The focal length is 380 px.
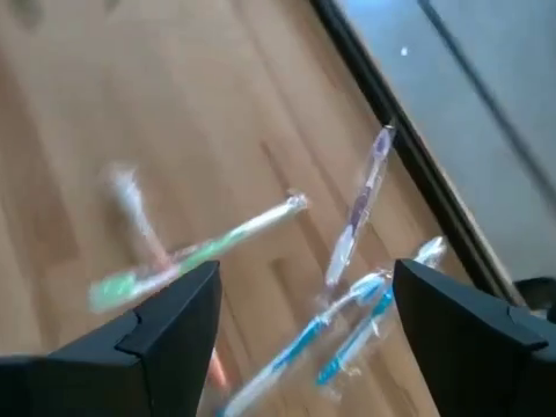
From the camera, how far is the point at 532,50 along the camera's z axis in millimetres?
1896

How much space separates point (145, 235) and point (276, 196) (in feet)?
0.39

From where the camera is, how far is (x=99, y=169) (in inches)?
12.44

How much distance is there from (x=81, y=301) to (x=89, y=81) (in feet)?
0.65

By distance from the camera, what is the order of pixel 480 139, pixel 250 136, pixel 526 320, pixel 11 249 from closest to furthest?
pixel 526 320, pixel 11 249, pixel 250 136, pixel 480 139

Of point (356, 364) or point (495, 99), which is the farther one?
point (495, 99)

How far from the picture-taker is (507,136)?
5.454 ft

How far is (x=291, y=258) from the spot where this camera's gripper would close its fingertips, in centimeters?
22.1

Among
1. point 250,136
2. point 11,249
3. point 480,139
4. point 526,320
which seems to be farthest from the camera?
point 480,139

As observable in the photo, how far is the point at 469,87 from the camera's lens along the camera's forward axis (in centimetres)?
170.6

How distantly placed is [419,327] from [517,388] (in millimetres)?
31

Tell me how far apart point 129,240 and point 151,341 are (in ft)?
0.85

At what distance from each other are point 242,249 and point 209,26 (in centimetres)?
24.4

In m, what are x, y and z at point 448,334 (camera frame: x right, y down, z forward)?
(0.036, 0.026, 0.079)

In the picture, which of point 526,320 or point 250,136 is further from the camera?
point 250,136

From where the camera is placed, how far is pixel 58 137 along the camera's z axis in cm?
31.7

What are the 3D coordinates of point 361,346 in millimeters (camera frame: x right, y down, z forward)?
(69, 114, 308)

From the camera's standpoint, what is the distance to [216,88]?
0.37 meters

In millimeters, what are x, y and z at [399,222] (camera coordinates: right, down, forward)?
(117, 14, 362)

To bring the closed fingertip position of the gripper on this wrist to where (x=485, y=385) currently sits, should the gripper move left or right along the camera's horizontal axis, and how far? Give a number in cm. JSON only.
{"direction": "right", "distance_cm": 2.7}

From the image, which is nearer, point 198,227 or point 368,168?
point 198,227

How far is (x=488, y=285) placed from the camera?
346 mm

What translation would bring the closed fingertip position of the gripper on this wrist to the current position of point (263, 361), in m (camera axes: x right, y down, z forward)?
(-0.022, 0.102, 0.184)

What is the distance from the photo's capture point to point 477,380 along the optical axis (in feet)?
0.23

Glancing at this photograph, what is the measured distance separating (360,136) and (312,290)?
172mm

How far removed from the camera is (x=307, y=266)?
0.33m

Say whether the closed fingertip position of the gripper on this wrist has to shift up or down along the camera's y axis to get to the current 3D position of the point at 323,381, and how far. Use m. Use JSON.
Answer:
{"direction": "down", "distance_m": 0.119}
